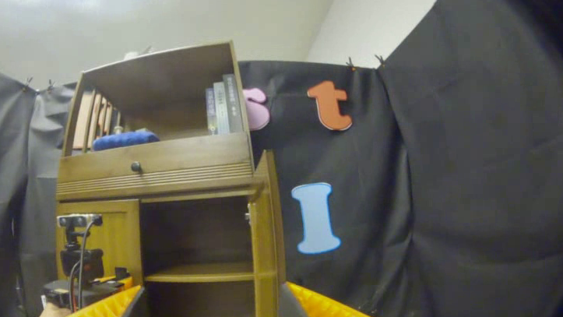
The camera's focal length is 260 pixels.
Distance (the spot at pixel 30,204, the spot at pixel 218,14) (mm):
2553
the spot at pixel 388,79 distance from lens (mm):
1333
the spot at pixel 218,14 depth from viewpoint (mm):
2200
